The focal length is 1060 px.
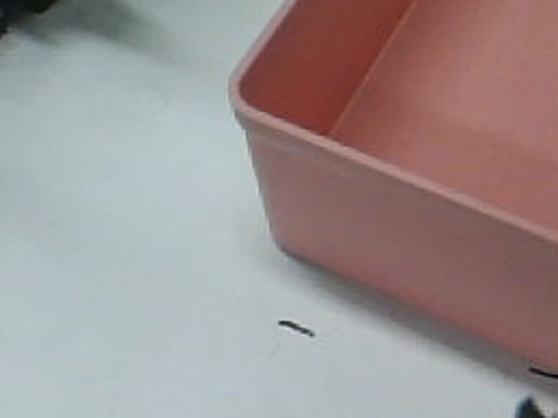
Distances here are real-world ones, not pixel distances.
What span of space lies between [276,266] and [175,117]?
3.55 inches

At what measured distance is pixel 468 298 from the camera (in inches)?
15.29

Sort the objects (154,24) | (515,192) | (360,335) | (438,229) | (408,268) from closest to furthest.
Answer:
(438,229)
(408,268)
(360,335)
(515,192)
(154,24)

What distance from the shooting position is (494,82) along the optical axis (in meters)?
0.482

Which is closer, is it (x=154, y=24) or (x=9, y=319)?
(x=9, y=319)

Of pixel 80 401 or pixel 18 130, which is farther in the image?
pixel 18 130

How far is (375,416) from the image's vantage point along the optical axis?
0.402 meters

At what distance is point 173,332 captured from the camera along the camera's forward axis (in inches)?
16.67

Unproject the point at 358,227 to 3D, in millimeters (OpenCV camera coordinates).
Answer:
(29, 7, 386)

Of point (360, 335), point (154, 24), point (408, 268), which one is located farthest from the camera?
point (154, 24)

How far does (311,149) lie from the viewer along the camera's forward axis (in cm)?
35.3

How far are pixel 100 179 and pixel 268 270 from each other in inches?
3.45

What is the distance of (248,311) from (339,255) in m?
0.044

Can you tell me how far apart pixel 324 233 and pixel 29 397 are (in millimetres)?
132

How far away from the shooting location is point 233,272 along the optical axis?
0.437 m

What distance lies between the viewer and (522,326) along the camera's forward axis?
0.387 meters

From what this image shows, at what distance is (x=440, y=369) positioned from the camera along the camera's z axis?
41.2 centimetres

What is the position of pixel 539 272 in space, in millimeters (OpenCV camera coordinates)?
(84, 21, 348)

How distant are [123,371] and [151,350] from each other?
14 millimetres

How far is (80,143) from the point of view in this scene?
47.4 cm

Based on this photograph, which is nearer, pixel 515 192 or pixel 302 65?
pixel 302 65

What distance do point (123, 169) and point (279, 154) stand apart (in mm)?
120

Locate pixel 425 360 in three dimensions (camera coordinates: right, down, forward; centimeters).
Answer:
(5.7, 5.9, 41.4)
